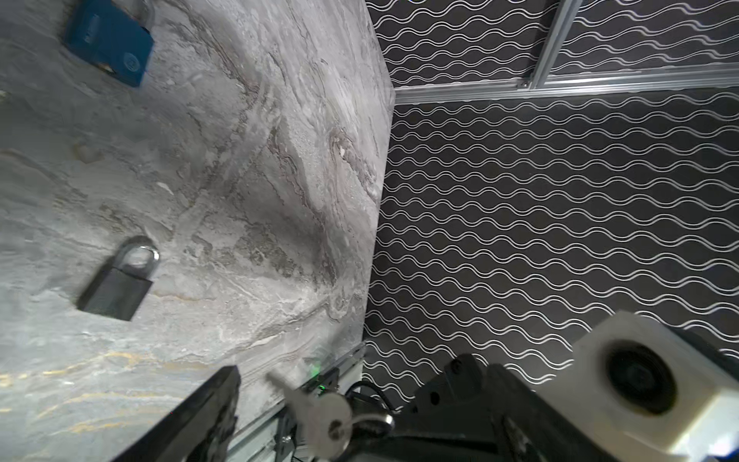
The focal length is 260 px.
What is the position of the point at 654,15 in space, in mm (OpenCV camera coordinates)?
(585, -374, 516)

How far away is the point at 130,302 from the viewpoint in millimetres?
186

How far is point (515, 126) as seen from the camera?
73.2cm

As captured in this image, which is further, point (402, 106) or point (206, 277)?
point (402, 106)

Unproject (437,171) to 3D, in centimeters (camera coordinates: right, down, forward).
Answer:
(22.4, -12.7, 78.6)

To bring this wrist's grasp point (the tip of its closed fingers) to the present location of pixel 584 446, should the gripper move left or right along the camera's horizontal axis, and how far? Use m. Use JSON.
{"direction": "right", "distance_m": 0.048}

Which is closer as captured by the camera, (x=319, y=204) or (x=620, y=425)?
(x=620, y=425)

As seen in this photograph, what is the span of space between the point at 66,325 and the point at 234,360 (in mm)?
165

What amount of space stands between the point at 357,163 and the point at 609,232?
0.600m

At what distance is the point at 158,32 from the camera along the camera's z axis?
0.639ft

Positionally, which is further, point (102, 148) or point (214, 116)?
point (214, 116)

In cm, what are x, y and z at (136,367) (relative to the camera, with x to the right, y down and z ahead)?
(-17.8, 11.1, 20.3)

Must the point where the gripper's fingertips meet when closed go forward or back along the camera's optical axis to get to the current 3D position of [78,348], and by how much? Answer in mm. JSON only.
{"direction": "forward", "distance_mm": 75}

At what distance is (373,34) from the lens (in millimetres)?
602

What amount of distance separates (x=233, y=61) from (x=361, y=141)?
355mm

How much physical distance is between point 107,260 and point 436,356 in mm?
696

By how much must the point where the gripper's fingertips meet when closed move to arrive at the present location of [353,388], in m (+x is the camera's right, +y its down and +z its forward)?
(-0.024, 0.335, 0.524)

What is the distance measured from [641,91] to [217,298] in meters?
0.994

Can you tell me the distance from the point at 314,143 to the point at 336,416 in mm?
384

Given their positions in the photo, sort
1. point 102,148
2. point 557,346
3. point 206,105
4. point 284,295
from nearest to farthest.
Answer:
point 102,148, point 206,105, point 284,295, point 557,346

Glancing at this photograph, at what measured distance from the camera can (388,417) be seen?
62 mm

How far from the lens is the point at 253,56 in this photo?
0.922 feet

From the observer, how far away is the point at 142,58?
0.579 feet

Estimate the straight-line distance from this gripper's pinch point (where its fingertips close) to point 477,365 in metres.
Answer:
0.084

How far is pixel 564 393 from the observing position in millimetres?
109

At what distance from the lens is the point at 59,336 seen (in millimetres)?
161

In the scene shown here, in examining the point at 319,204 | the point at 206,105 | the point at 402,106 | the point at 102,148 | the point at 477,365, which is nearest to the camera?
the point at 477,365
